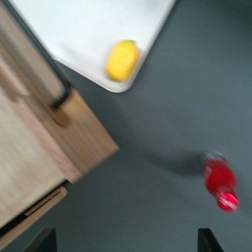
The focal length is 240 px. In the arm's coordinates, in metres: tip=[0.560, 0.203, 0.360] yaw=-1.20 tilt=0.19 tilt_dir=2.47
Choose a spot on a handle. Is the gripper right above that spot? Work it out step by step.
Handle: pixel (49, 59)
Spot straight below the gripper: (164, 135)
Gap right in the image ≈ -0.089 m
Gap up in the image ≈ 0.122 m
Image right, in the arm's axes = (cos(yaw), sin(yaw)) = (cos(-1.20), sin(-1.20)) = (0.362, -0.932)
Image up, in the arm's axes = (-sin(yaw), cos(yaw)) = (0.932, 0.362)
Move = gap right × image right + gap up × image up = -0.089 × (0.362, -0.932) + 0.122 × (0.932, 0.362) = (0.081, 0.127) m
Goal = tip + move = (0.560, 0.203) + (0.081, 0.127) = (0.641, 0.330) m
Length of the move = √(0.081² + 0.127²) = 0.151 m
Lined up (within 0.02 m)? 0.151 ≥ 0.02, so no
